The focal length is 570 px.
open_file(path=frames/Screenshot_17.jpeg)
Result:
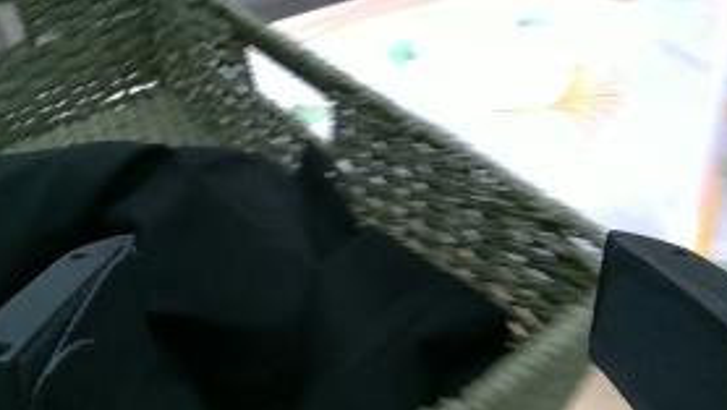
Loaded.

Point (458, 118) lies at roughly 18in from the camera.
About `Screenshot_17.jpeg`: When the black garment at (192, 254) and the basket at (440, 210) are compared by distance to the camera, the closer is the black garment.
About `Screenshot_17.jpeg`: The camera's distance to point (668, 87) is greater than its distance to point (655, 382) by 8in.
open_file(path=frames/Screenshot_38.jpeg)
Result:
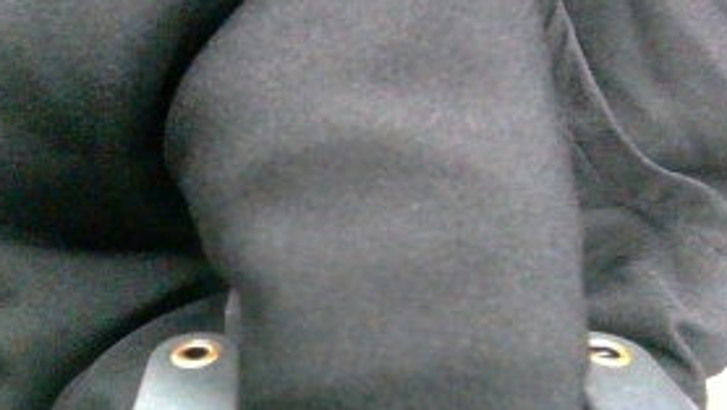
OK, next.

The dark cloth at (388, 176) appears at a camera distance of 3in.
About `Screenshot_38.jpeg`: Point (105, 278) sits 4in from the camera.
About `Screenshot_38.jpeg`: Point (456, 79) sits 3in from the camera.
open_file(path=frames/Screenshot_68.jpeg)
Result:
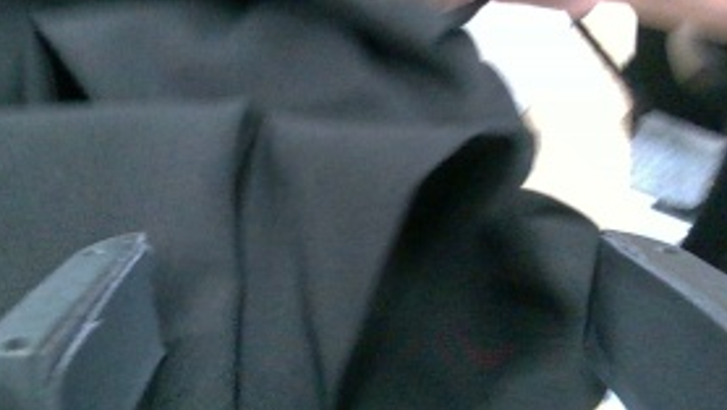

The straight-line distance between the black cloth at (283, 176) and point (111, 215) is 2in.
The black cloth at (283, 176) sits 6in from the camera.
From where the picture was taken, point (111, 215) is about 6in away.
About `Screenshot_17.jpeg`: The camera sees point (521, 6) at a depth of 24in.
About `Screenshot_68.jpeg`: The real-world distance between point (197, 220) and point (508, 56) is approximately 12in.
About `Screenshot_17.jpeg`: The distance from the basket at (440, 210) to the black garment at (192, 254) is 4in.
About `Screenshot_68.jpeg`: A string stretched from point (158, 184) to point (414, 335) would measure 3in.
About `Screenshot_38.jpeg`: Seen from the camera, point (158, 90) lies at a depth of 3in.
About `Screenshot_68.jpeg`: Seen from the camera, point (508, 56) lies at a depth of 15in.
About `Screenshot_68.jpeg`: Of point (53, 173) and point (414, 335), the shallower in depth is point (53, 173).
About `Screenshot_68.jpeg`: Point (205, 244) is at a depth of 6in.
